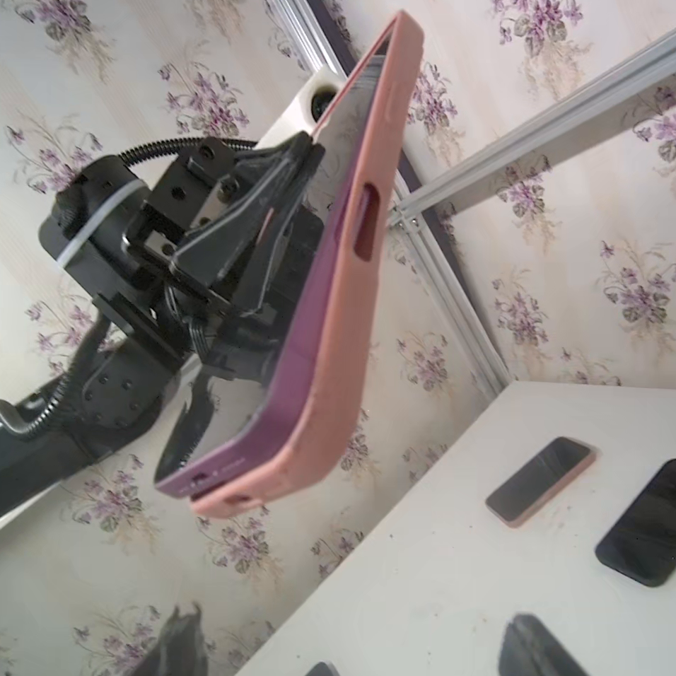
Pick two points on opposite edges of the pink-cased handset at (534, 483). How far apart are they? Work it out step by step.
Physical size ≈ 15.1 cm
Endpoints: (497, 516), (582, 443)
Size in the image = √((582 - 497)² + (516 - 443)²) = 112 px
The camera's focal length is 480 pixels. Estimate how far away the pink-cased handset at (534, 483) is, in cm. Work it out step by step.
Depth = focal length · physical size / size in the image = 480 · 15.1 / 112 = 64.7 cm
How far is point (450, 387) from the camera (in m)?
0.95
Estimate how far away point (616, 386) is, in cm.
75.7
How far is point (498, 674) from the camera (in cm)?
7.5
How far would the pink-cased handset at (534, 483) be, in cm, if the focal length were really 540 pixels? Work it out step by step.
Depth = focal length · physical size / size in the image = 540 · 15.1 / 112 = 72.8 cm
